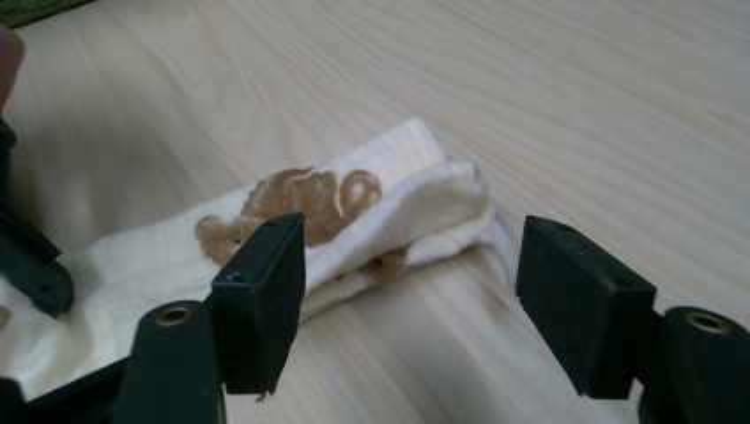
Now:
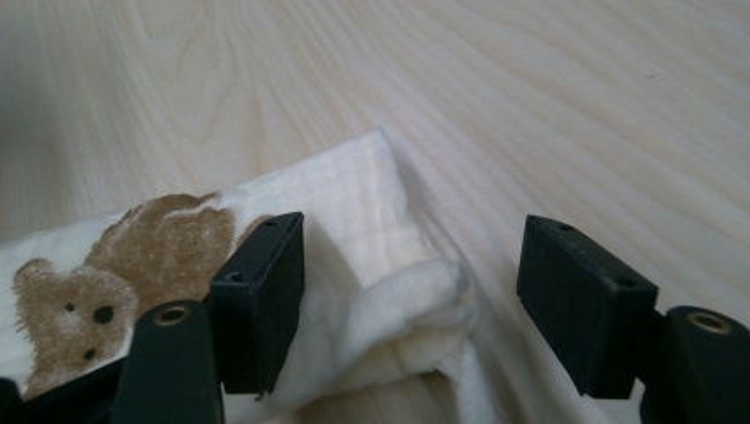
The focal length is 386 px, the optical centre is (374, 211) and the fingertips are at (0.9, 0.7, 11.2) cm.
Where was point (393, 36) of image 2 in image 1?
[368, 69]
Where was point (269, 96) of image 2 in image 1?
[289, 114]
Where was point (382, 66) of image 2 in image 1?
[364, 87]
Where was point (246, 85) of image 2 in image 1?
[271, 109]
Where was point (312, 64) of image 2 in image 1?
[315, 91]
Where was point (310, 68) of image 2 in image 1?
[314, 94]
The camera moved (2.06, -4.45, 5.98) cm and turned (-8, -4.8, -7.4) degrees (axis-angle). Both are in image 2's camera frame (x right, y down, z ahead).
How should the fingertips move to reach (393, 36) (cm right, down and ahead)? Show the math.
In image 1: (368, 69)
Lens distortion: small
Corrected for the turn = (368, 69) rotated by (8, 4.8, 7.4) degrees = (424, 6)
Disparity in x = 424 - 393 = 31 px
Pixels from centre = 424 - 374 = 50 px
Depth = (focal length × move right - pixels from centre × move ahead) / disparity = (386 × 2.06 - 50 × 5.98) / 31 = (795.16 - 299) / 31 = 496.16 / 31 = 16.0 cm
Right of the camera = (x - centre x) × depth / focal length = (393 - 374) × 16.0 / 386 = 0.8 cm
Down from the camera = (y - centre y) × depth / focal length = (36 - 211) × 16.0 / 386 = -7.3 cm
From the fingertips = (right, down, depth) - fingertips = (0.8, -7.3, 16.0) - (0.9, 0.7, 11.2) = (-0.1, -8.0, 4.8) cm
Between the fingers? no
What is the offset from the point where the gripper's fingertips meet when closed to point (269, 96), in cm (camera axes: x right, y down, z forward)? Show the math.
In image 1: (289, 114)
Lens distortion: small
Corrected for the turn = (289, 114) rotated by (8, 4.8, 7.4) degrees = (336, 48)
Disparity in x = 336 - 269 = 67 px
Pixels from centre = 336 - 374 = -38 px
Depth = (focal length × move right - pixels from centre × move ahead) / disparity = (386 × 2.06 - (-38) × 5.98) / 67 = (795.16 - (-227.24)) / 67 = 1022.4 / 67 = 15.3 cm
Right of the camera = (x - centre x) × depth / focal length = (269 - 374) × 15.3 / 386 = -4.2 cm
Down from the camera = (y - centre y) × depth / focal length = (96 - 211) × 15.3 / 386 = -4.6 cm
From the fingertips = (right, down, depth) - fingertips = (-4.2, -4.6, 15.3) - (0.9, 0.7, 11.2) = (-5.1, -5.3, 4.1) cm
Between the fingers? no
